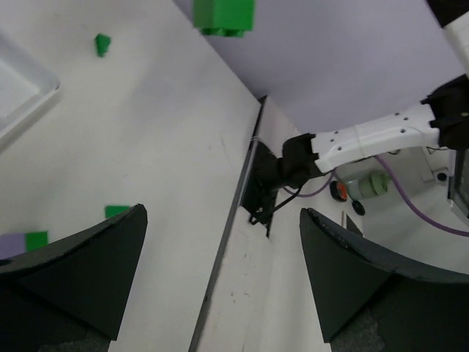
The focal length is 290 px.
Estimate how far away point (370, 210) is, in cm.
121.2
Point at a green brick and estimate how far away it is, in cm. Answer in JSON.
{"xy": [223, 15], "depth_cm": 17.9}
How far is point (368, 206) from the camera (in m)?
1.20
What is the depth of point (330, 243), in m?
0.10
